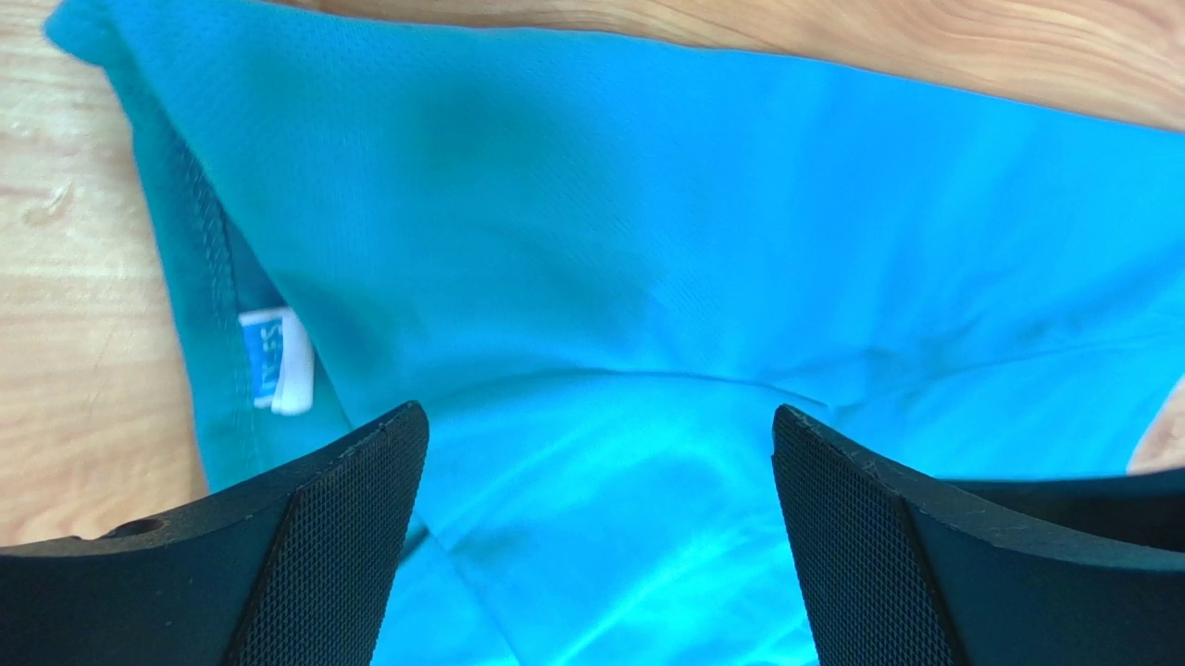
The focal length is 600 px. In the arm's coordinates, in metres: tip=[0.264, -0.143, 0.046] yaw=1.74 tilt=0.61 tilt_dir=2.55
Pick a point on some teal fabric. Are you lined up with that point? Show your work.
Teal fabric: at (606, 239)
Going straight down, the gripper lands at: (562, 374)
Offset right in the picture ~ 0.017 m
Offset up in the picture ~ 0.036 m
Picture right, in the arm's axes = (cos(yaw), sin(yaw)) = (cos(1.74), sin(1.74)) = (-0.168, 0.986)
Picture up, in the arm's axes = (-sin(yaw), cos(yaw)) = (-0.986, -0.168)
Move = offset right * picture right + offset up * picture up = 0.017 * (-0.168, 0.986) + 0.036 * (-0.986, -0.168) = (-0.038, 0.011) m
New position = tip + move = (0.264, -0.143) + (-0.038, 0.011) = (0.226, -0.132) m
Length of the move = sqrt((-0.038)**2 + 0.011**2) = 0.040 m
Lined up (within 0.02 m)? 0.040 >= 0.02, so no
